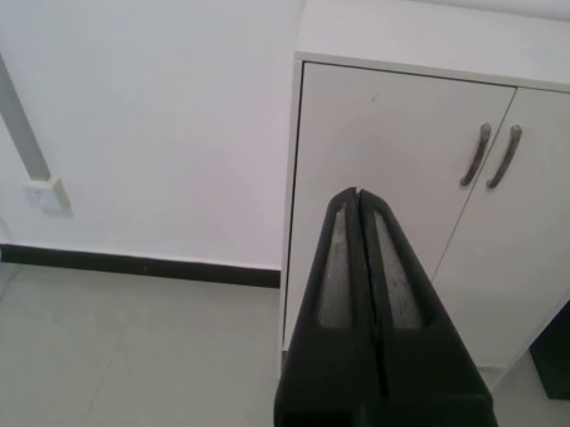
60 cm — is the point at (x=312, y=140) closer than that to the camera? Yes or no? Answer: Yes
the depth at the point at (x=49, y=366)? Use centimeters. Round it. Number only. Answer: 93
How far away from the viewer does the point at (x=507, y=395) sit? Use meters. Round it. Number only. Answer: 0.90
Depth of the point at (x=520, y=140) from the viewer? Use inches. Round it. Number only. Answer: 18
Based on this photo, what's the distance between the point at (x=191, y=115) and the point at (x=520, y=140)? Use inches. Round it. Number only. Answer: 22
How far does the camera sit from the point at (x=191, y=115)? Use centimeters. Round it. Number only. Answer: 78
